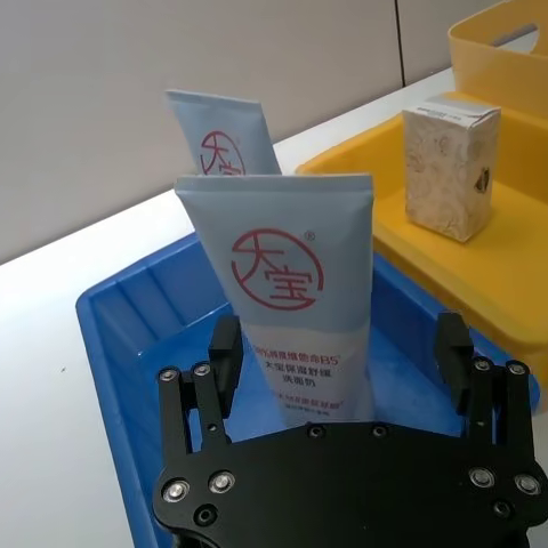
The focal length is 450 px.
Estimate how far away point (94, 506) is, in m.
0.268
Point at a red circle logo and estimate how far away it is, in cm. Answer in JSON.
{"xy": [263, 280], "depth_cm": 16.9}
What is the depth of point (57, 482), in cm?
28.2
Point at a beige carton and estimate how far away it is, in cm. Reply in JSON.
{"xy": [451, 136], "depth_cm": 30.4}
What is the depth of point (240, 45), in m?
0.489
